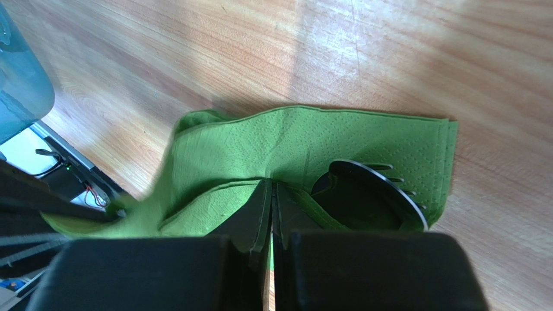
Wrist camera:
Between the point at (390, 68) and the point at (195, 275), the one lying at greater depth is the point at (390, 68).
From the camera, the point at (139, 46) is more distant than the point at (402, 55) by 7.8 cm.
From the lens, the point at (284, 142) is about 12.0 cm away.
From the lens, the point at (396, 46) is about 7.5 cm away.
